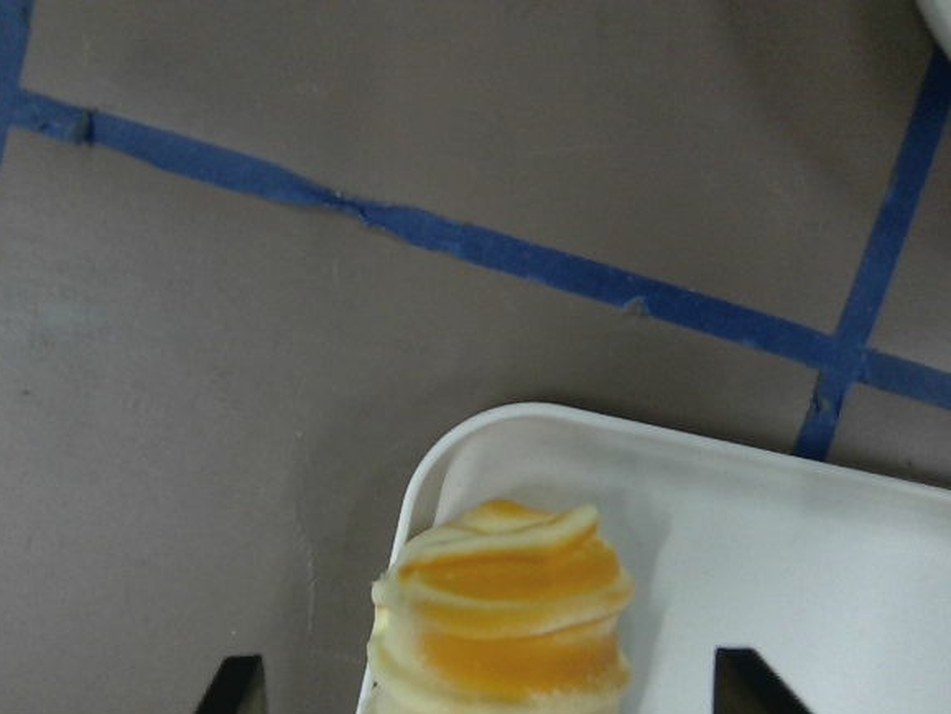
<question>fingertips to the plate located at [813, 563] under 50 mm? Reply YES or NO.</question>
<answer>NO</answer>
